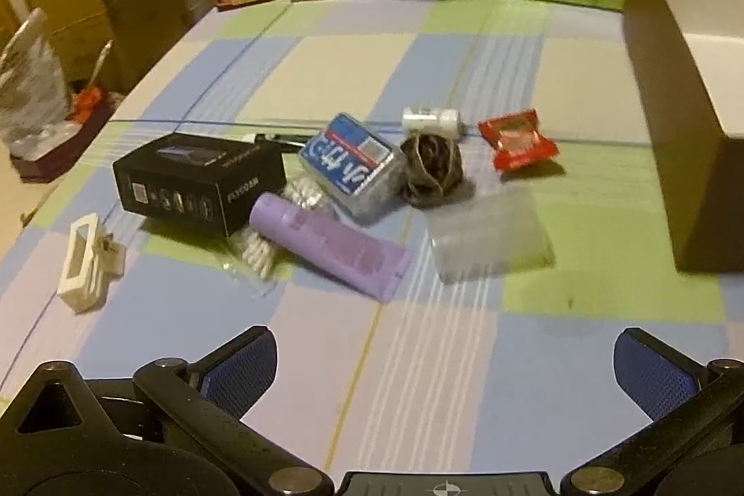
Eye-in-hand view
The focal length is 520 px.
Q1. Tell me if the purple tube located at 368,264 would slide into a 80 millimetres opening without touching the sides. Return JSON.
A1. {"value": true}

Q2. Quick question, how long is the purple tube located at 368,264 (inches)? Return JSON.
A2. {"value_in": 4.4}

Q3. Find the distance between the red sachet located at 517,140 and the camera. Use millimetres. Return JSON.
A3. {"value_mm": 397}

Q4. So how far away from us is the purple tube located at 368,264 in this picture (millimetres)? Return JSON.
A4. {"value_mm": 340}

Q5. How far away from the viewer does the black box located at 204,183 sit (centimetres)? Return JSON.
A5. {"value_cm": 33.4}

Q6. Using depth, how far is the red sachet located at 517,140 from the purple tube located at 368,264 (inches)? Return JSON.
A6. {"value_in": 5.9}

